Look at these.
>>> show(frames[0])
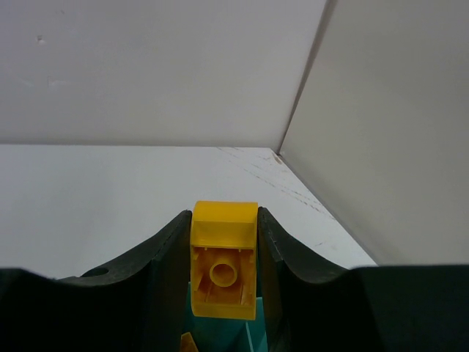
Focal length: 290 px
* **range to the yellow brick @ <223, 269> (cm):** 14.0
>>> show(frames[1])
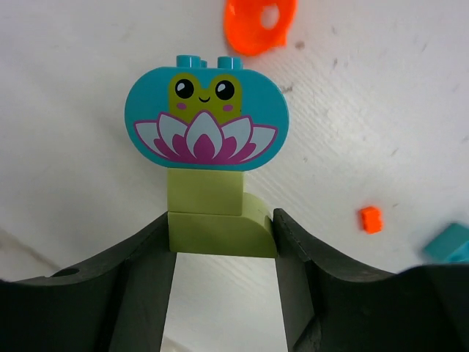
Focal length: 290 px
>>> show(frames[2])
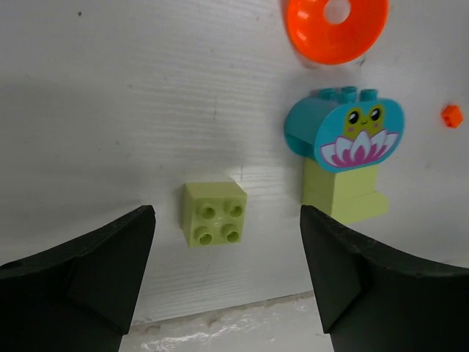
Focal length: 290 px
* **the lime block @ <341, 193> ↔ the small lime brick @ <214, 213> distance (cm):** 7.6
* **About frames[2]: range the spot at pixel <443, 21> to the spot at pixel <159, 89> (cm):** 19.0
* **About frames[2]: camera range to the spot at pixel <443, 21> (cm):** 18.7
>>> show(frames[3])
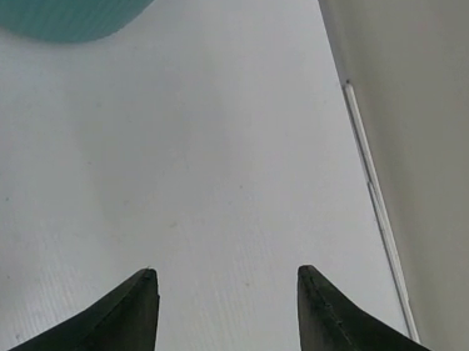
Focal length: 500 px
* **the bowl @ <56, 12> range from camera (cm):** 26.4
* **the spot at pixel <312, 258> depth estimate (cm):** 42.2
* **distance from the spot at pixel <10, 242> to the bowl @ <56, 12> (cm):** 13.4
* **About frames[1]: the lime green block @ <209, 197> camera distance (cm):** 11.3
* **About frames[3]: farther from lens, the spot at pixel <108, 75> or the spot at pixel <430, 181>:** spot at pixel <430, 181>
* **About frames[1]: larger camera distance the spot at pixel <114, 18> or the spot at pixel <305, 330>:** spot at pixel <114, 18>
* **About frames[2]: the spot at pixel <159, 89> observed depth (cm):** 14.0
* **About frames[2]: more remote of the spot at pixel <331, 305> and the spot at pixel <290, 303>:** spot at pixel <290, 303>
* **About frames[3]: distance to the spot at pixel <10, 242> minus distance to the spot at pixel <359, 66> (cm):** -20.8
